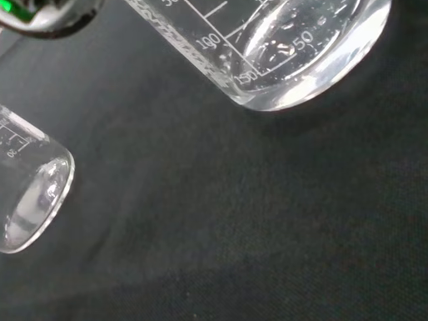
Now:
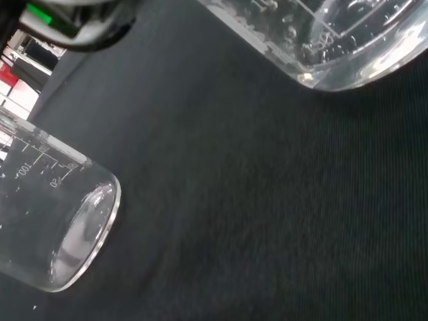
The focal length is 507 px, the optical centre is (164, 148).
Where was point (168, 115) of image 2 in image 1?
[121, 100]
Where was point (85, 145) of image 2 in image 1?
[39, 114]
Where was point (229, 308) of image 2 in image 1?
[161, 278]
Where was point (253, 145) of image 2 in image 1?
[192, 144]
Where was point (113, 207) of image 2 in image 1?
[67, 180]
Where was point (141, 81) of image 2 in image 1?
[97, 59]
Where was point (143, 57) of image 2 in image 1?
[100, 34]
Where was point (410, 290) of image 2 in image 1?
[288, 275]
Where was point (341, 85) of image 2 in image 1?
[264, 108]
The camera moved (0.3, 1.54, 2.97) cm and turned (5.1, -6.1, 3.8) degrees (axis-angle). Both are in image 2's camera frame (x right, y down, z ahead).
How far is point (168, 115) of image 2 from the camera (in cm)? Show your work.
In image 1: (121, 100)
Lens distortion: small
With the camera's turn undone = (121, 100) rotated by (-5.1, 6.1, -3.8) degrees = (174, 147)
Shift in y = 147 − 115 = 32 px
Pixels from centre = 147 − 148 = -1 px
Depth = (focal length × move down − pixels from centre × move ahead) / shift = (507 × 1.54 − (-1) × 2.97) / 32 = (780.78 − (-2.97)) / 32 = 783.75 / 32 = 24.5 cm
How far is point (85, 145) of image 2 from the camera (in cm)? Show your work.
In image 1: (39, 114)
Lens distortion: small
With the camera's turn undone = (39, 114) rotated by (-5.1, 6.1, -3.8) degrees = (95, 166)
Shift in y = 166 − 145 = 21 px
Pixels from centre = 166 − 148 = 18 px
Depth = (focal length × move down − pixels from centre × move ahead) / shift = (507 × 1.54 − 18 × 2.97) / 21 = (780.78 − 53.46) / 21 = 727.32 / 21 = 34.6 cm
